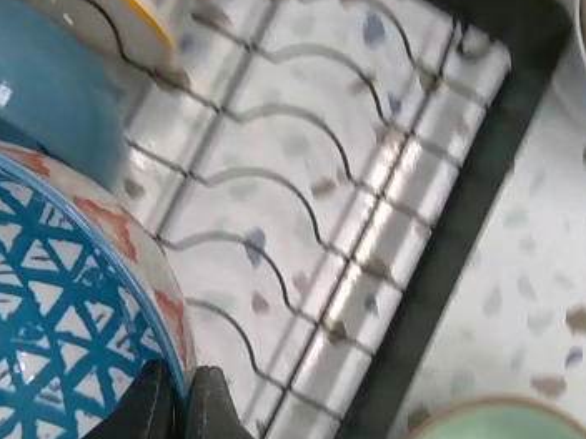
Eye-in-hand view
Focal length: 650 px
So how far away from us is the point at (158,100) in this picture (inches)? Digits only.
13.3
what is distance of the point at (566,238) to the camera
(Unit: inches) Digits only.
14.8
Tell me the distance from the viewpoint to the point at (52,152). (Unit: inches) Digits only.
8.9
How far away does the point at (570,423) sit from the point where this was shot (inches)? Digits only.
11.7
